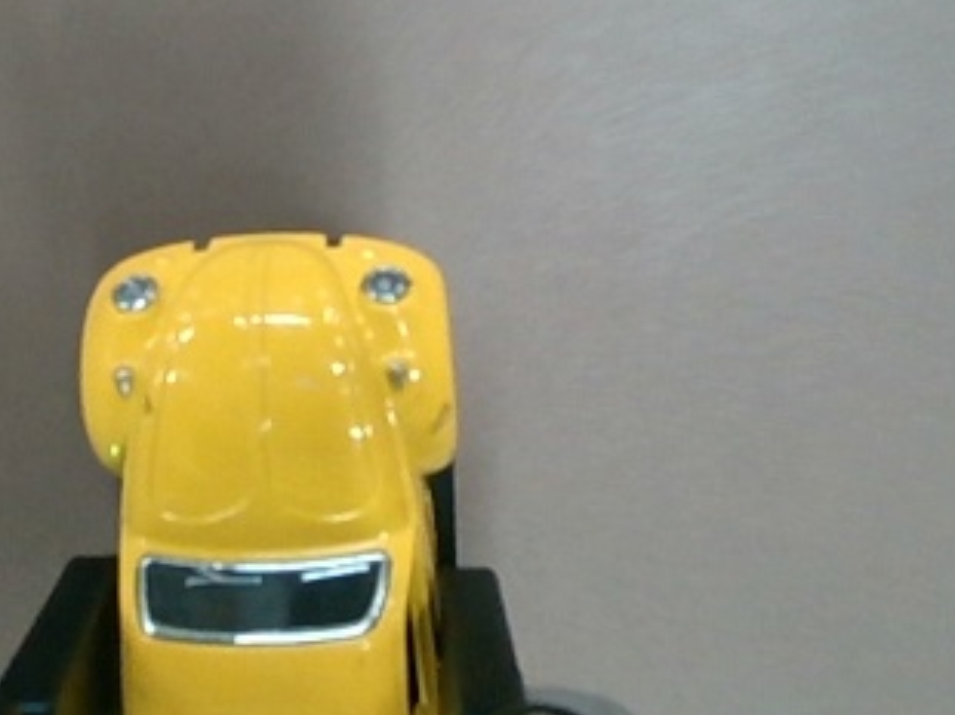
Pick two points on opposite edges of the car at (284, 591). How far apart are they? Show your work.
Actual size: about 3.9 cm
Opposite edges: (117, 593), (440, 590)
Size in the image = sqrt((440 - 117)^2 + (593 - 590)^2) = 323 px
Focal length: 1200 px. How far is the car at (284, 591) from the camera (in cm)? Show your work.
Depth = focal length * actual size / size in the image = 1200 * 3.9 / 323 = 14.5 cm
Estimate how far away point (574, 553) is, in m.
0.21
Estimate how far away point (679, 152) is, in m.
0.20
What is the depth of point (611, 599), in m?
0.21
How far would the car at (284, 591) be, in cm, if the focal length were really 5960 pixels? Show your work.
Depth = focal length * actual size / size in the image = 5960 * 3.9 / 323 = 72.0 cm
